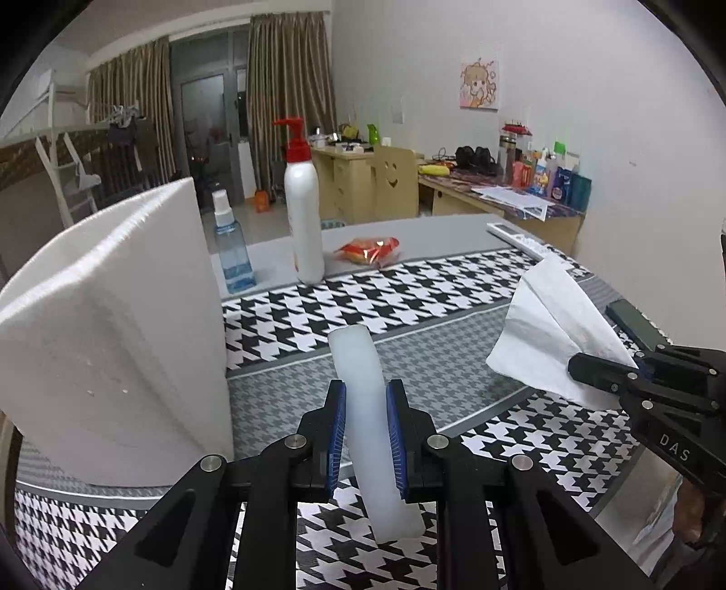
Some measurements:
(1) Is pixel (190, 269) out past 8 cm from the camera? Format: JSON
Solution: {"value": true}
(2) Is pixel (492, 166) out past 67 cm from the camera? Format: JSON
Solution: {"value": true}
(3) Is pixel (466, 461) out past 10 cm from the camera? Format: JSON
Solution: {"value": false}
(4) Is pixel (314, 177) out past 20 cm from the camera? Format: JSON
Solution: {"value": true}
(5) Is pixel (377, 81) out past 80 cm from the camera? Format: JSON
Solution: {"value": true}
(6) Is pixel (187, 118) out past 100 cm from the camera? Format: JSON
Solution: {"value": true}
